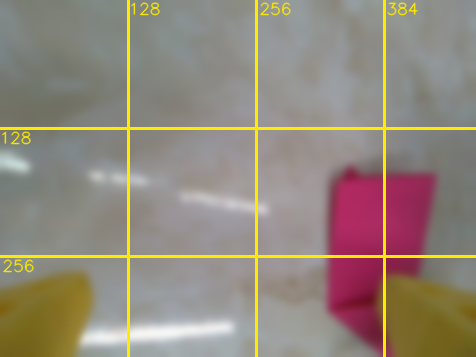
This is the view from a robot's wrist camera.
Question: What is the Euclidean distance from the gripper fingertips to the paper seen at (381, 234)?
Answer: 17.5cm

